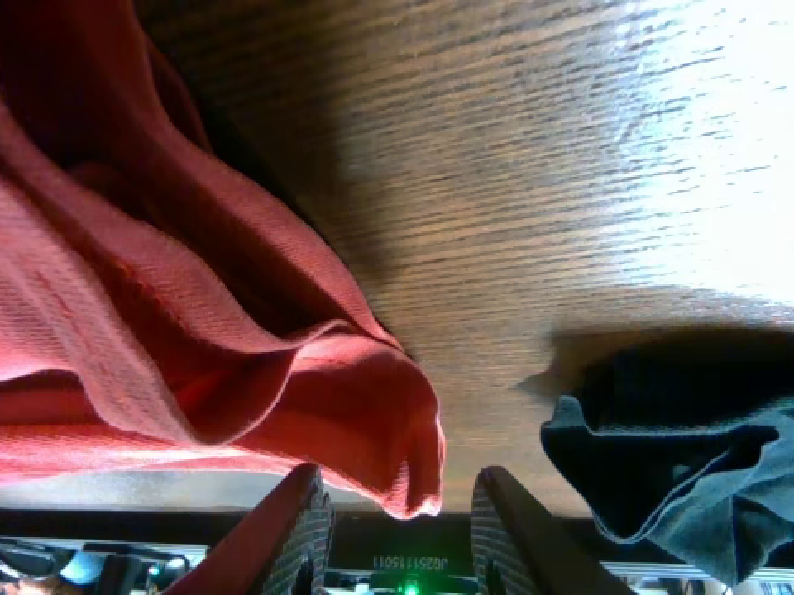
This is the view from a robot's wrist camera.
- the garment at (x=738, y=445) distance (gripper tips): 3.9 in
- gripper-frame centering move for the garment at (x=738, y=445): right: 3.5 in; down: 0.9 in
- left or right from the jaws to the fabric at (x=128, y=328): left
